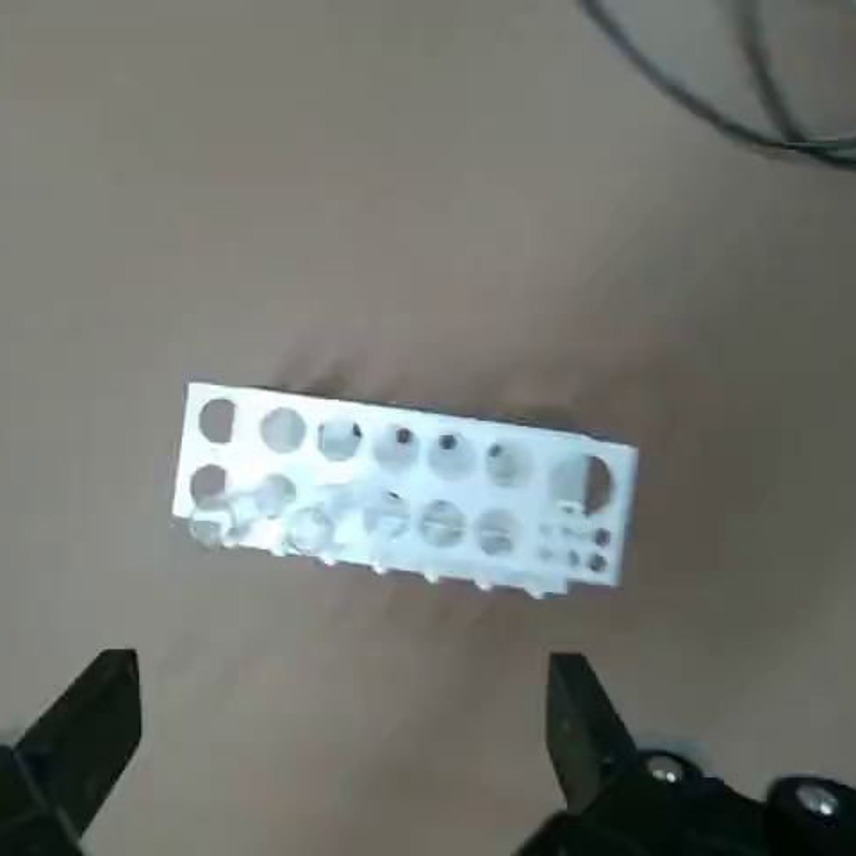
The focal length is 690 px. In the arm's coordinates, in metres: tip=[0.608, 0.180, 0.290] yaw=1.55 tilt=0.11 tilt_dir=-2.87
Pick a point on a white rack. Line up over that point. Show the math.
White rack: at (409, 491)
Where the gripper would land: (387, 531)
Gap right in the image ≈ 0.012 m
Gap up in the image ≈ 0.020 m
Image right, in the arm's axes = (cos(yaw), sin(yaw)) = (cos(1.55), sin(1.55)) = (0.021, 1.000)
Image up, in the arm's axes = (-sin(yaw), cos(yaw)) = (-1.000, 0.021)
Move = gap right × image right + gap up × image up = 0.012 × (0.021, 1.000) + 0.020 × (-1.000, 0.021) = (-0.020, 0.012) m
New position = tip + move = (0.608, 0.180) + (-0.020, 0.012) = (0.588, 0.192) m
Distance to move = √((-0.020)² + 0.012²) = 0.023 m
Lined up already (within 0.02 m)? 0.023 ≥ 0.02, so no
